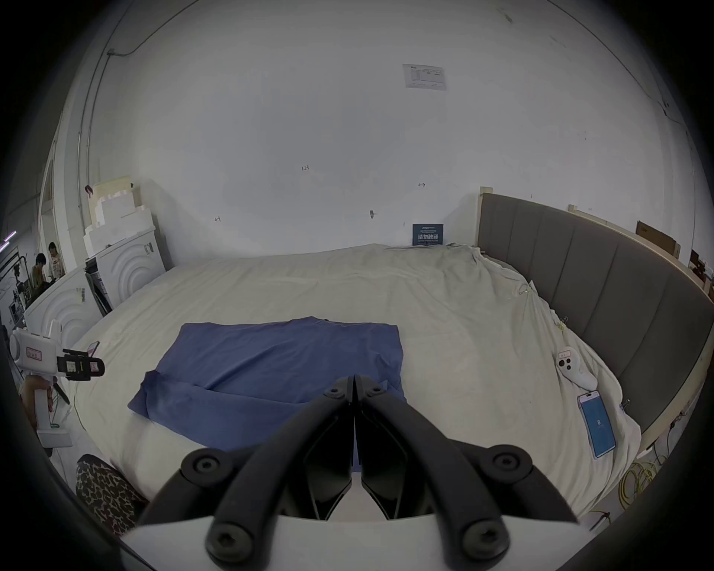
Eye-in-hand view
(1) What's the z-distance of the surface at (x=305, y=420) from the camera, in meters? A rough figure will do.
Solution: 0.07m
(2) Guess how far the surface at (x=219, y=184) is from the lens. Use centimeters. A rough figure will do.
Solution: 102cm
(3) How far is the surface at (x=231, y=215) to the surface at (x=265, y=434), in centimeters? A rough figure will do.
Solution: 125cm
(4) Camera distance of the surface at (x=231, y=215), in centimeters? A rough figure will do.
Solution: 111cm
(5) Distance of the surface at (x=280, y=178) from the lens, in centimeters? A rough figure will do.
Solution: 102cm
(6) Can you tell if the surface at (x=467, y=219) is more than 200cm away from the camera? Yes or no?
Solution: no
